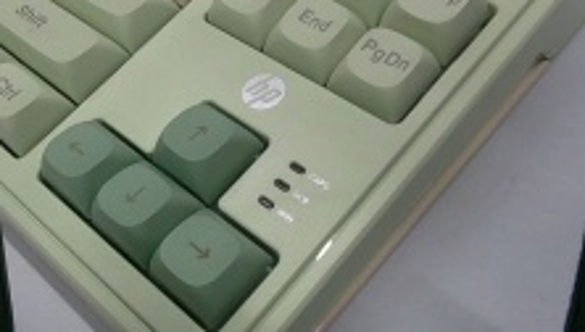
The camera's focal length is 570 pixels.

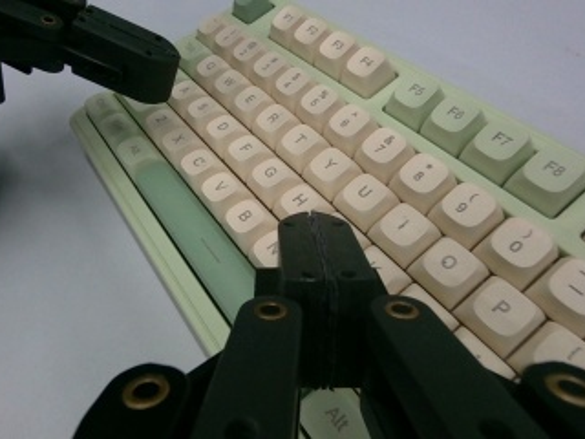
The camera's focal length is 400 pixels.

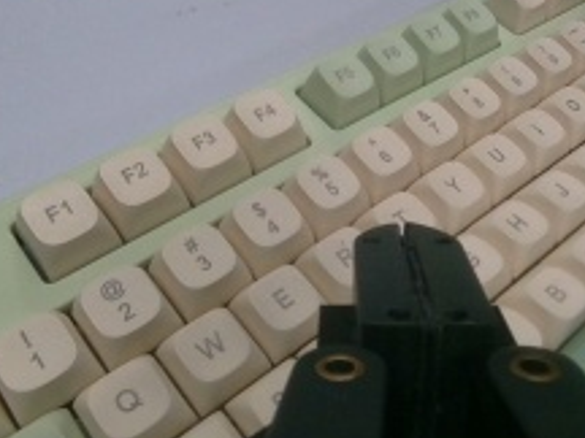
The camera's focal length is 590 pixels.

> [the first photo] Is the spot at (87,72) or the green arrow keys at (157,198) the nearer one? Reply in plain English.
Between the spot at (87,72) and the green arrow keys at (157,198), the lens is nearest to the green arrow keys at (157,198).
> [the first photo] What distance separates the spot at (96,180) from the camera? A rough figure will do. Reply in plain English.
The spot at (96,180) sits 12 centimetres from the camera.
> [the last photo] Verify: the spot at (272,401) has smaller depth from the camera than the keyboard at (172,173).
yep
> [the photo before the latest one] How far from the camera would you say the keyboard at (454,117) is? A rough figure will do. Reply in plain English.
The photo places the keyboard at (454,117) at a depth of 15 centimetres.
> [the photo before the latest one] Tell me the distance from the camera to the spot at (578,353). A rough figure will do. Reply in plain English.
The camera's distance to the spot at (578,353) comes out to 11 centimetres.
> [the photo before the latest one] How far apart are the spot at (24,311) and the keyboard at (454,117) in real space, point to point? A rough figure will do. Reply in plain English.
The vector from the spot at (24,311) to the keyboard at (454,117) has a length of 20 centimetres.
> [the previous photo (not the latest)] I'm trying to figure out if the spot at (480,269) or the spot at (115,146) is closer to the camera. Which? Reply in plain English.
Between the spot at (480,269) and the spot at (115,146), the one that comes first in depth is the spot at (480,269).
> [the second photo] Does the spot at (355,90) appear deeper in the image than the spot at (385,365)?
yep
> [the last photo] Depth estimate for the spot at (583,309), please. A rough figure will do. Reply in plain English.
From the lens, the spot at (583,309) is about 13 centimetres away.
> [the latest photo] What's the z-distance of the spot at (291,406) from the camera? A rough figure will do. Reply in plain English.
Along the camera's viewing axis, the spot at (291,406) is 6 centimetres out.
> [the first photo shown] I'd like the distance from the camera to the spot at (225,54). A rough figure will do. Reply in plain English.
From the lens, the spot at (225,54) is about 14 centimetres away.
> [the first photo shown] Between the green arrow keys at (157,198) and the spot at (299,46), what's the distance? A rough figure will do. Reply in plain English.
The green arrow keys at (157,198) and the spot at (299,46) sit about 5 centimetres from each other.
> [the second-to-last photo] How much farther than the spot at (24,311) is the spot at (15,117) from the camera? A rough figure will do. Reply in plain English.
Relative to the spot at (24,311), the spot at (15,117) is further back by 9 centimetres.
